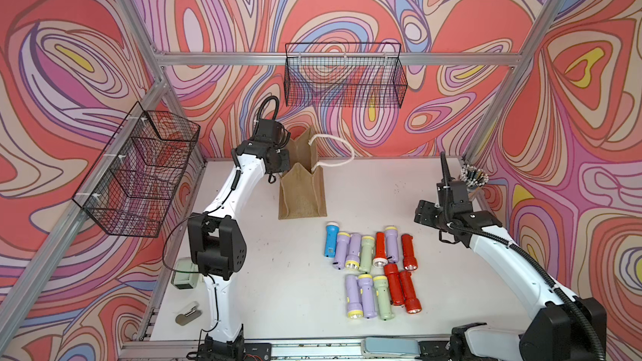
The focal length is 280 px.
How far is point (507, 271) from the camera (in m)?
0.499
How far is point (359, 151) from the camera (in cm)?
125.3
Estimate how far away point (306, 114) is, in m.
1.102
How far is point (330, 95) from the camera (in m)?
1.042
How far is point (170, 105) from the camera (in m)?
1.019
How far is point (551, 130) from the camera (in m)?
0.808
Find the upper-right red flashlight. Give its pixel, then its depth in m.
(410, 264), 0.891 m
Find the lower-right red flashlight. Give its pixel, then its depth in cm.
(413, 304), 81.7 cm
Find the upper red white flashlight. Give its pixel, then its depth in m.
(380, 260), 0.897 m
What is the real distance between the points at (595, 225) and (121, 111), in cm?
126.2
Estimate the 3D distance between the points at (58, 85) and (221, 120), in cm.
54.9
